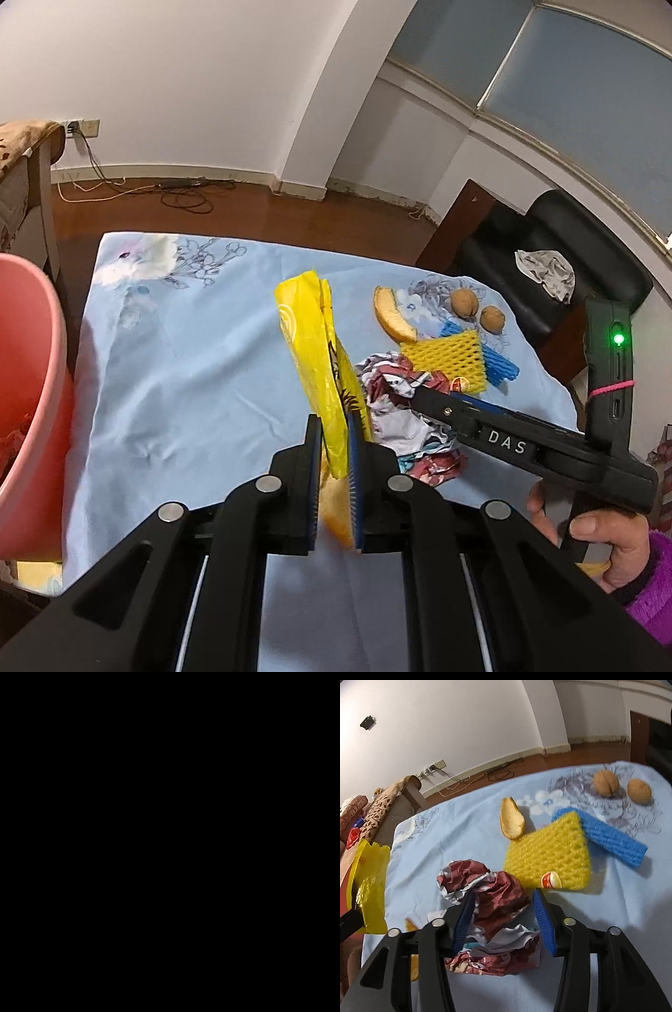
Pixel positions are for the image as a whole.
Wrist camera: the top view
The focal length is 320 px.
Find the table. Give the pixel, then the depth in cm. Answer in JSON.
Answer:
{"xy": [188, 373], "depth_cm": 19.3}

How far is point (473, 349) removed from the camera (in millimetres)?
280

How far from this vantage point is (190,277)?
0.249 metres

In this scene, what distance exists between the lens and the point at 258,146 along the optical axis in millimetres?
1431

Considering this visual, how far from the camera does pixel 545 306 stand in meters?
1.039

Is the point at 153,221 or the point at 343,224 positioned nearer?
the point at 153,221

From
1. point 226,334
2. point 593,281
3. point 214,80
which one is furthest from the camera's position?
point 593,281

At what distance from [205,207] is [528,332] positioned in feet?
4.687

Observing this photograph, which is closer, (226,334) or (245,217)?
(226,334)

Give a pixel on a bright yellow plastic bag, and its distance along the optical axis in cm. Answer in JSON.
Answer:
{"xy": [316, 357], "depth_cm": 12.6}

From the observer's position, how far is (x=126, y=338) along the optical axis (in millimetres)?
182

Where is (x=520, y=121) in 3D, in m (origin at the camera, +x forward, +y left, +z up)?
(1.493, -1.230, 1.433)

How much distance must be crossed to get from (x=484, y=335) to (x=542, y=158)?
73.03 inches

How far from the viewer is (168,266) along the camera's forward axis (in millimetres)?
245

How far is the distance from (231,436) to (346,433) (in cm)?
9.7

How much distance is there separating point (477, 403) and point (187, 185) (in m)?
1.627

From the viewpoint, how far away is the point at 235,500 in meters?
0.069

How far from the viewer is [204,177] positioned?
141.2cm

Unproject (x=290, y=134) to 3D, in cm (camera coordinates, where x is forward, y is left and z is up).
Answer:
(139.5, 23.1, 104.0)
